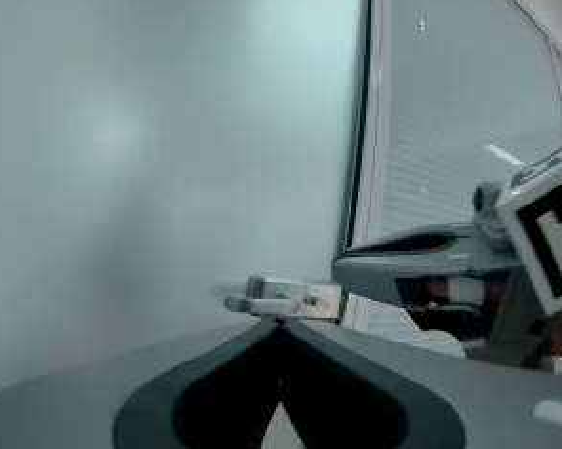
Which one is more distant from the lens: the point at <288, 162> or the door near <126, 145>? The point at <288, 162>, by depth.
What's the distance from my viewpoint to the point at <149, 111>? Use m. It's 0.402 m away.
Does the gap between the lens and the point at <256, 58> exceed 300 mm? yes
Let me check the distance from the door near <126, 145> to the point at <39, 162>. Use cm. Straight line: 13.9 cm.
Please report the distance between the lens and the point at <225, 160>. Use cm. Estimated at 44.8 cm.
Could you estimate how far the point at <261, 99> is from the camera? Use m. Close to 0.463 m.
